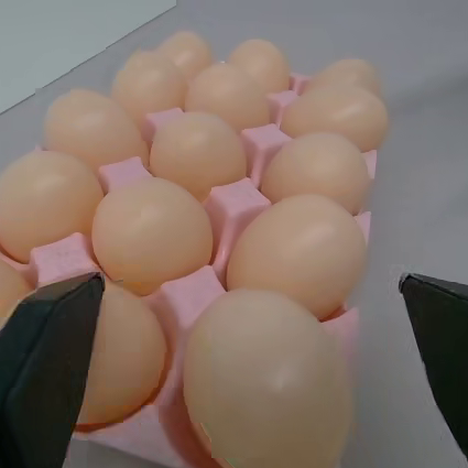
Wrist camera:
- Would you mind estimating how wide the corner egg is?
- Roughly 0.041 m
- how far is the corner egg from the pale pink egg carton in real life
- Roughly 0.078 m
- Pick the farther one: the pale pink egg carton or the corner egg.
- The pale pink egg carton
